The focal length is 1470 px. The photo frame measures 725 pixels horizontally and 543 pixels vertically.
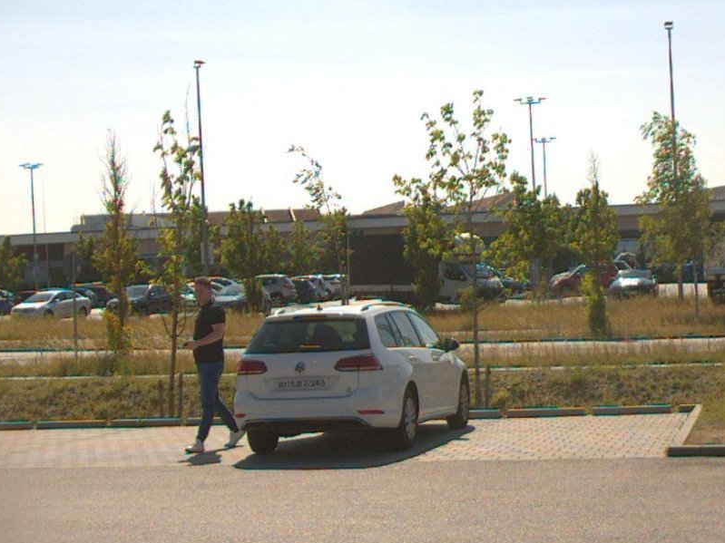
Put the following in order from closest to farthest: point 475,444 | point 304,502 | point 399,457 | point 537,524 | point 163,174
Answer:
point 537,524 < point 304,502 < point 399,457 < point 475,444 < point 163,174

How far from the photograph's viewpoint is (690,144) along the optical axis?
5150 cm

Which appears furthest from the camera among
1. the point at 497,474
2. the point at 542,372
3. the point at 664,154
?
the point at 664,154

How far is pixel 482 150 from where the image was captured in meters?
23.2

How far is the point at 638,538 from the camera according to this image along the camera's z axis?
8903 mm

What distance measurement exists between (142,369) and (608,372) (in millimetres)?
11443

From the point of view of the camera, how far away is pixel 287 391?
14.5m

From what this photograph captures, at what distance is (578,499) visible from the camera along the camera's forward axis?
34.9ft

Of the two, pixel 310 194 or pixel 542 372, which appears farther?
pixel 310 194

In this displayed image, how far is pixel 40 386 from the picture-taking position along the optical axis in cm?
2922

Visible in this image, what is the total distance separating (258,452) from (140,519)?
4919 millimetres

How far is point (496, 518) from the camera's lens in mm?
9883

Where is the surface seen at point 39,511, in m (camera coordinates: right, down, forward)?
(-2.38, 1.70, 11.02)

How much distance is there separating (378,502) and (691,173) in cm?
4246

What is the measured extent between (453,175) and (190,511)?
42.0 feet

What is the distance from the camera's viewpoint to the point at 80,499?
463 inches

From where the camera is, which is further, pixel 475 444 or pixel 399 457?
pixel 475 444

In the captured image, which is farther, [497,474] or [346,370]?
[346,370]

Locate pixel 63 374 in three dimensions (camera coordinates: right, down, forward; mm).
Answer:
(-6664, 2202, 33368)

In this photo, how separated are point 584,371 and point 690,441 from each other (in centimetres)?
1312

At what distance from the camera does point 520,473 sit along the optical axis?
40.6 ft

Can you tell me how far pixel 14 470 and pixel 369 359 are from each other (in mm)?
3653

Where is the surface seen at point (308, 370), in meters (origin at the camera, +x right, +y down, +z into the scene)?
(-0.52, 0.93, 14.43)
